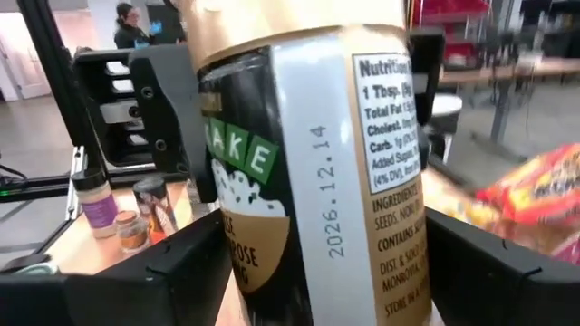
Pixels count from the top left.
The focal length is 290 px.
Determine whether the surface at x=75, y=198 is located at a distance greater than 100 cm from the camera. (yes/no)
No
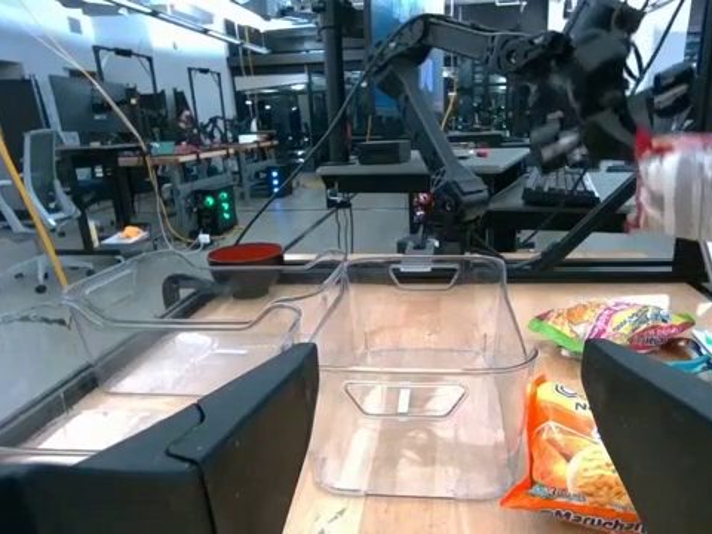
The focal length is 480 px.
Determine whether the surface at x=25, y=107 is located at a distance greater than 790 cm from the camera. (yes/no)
No
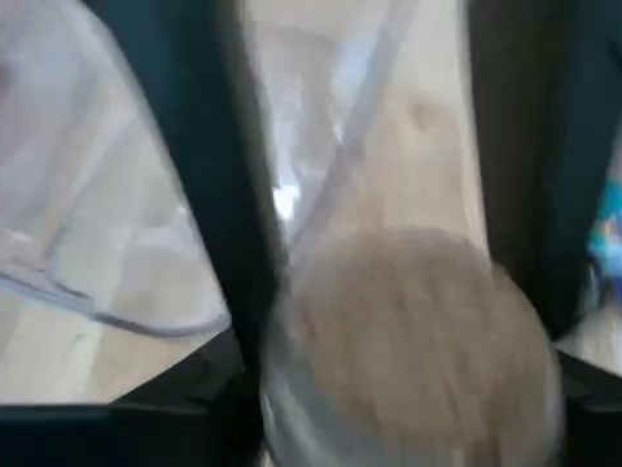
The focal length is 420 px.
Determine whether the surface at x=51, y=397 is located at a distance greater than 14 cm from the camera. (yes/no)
Yes
